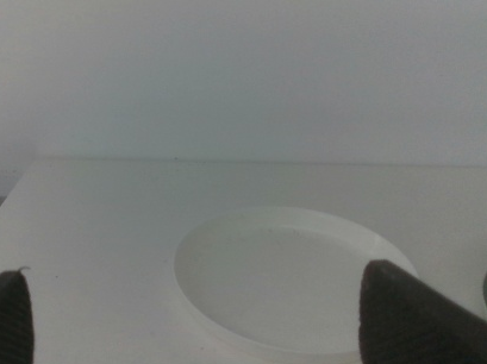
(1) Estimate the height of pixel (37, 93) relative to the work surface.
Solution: 7.9cm.
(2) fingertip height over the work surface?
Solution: 18.5cm.
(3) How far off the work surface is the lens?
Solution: 26.1cm.
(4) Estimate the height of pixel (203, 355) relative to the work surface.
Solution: 0.0cm.
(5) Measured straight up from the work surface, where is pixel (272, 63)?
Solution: 11.7cm.
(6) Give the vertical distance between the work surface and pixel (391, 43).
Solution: 14.1cm.
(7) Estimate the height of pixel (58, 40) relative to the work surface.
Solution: 14.0cm.
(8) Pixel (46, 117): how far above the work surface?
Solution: 5.0cm.
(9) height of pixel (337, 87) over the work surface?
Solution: 9.2cm.
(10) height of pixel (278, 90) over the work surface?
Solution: 8.7cm.
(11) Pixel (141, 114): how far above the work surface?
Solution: 5.6cm.
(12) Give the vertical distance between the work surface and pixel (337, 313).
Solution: 0.0cm.
